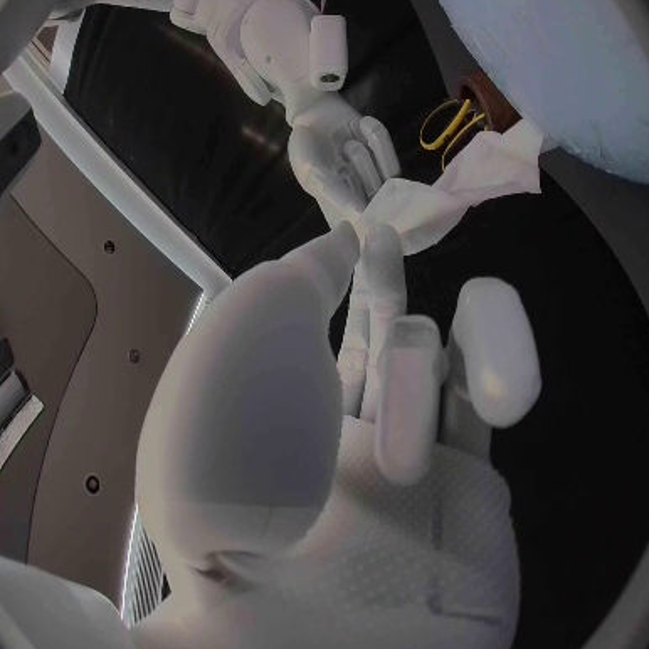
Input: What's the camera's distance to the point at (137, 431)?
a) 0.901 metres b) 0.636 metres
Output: a
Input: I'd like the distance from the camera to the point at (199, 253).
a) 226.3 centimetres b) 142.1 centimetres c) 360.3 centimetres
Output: b
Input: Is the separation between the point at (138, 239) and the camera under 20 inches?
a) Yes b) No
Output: b
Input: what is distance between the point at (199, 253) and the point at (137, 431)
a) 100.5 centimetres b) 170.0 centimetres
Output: a
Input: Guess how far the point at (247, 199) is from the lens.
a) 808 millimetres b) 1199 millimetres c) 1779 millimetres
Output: b
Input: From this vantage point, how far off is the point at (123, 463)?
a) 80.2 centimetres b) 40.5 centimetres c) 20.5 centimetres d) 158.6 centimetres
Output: a
